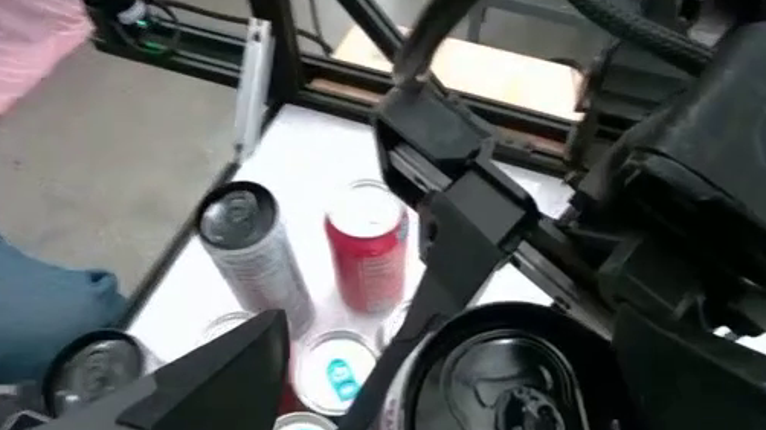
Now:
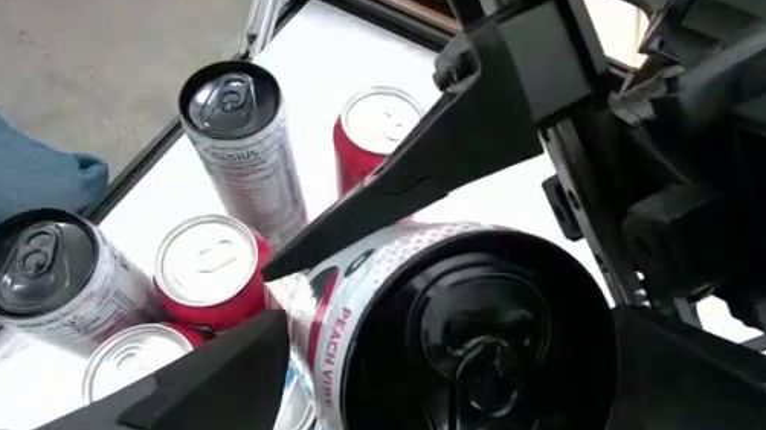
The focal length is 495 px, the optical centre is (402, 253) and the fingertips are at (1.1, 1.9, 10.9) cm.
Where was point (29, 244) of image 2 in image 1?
[88, 363]
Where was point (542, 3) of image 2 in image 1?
[464, 173]
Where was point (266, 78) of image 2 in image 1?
[262, 193]
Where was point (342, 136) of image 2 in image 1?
[333, 228]
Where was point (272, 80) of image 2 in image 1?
[268, 194]
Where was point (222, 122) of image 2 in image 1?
[231, 234]
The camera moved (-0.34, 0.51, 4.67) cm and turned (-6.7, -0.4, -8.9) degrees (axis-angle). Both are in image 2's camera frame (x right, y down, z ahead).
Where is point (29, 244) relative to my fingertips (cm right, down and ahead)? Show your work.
Same point in image 1: (88, 363)
Lens distortion: small
Without the rotation = (88, 363) rotated by (6.7, 0.4, 8.9) degrees = (88, 255)
Disparity in x = 88 - 29 = 59 px
Pixels from centre = 88 - 402 = -314 px
Depth = (focal length · move right - pixels from centre · move ahead) / disparity = (495 · (-0.34) - (-314) · 4.67) / 59 = (-168.3 - (-1466.38)) / 59 = 1298.08 / 59 = 22.0 cm
Right of the camera ≈ -16.8 cm
Down from the camera ≈ -0.4 cm
From the fingertips = (right, down, depth) - fingertips = (-16.8, -0.4, 22.0) - (1.1, 1.9, 10.9) = (-17.9, -2.3, 11.1) cm
Between the fingers? no
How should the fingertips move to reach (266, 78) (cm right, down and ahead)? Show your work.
Same point in image 1: (262, 193)
Lens distortion: small
Without the rotation = (262, 193) rotated by (6.7, 0.4, 8.9) degrees = (278, 112)
Disparity in y = 112 - 78 = 34 px
Pixels from centre = 112 - 253 = -141 px
Depth = (focal length · move down - pixels from centre · move ahead) / disparity = (495 · 0.51 - (-141) · 4.67) / 34 = (252.45 - (-658.47)) / 34 = 910.92 / 34 = 26.8 cm
Right of the camera = (x - centre x) · depth / focal length = (266 - 402) · 26.8 / 495 = -7.4 cm
Down from the camera = (y - centre y) · depth / focal length = (78 - 253) · 26.8 / 495 = -9.5 cm
From the fingertips = (right, down, depth) - fingertips = (-7.4, -9.5, 26.8) - (1.1, 1.9, 10.9) = (-8.5, -11.4, 15.9) cm
Between the fingers? no
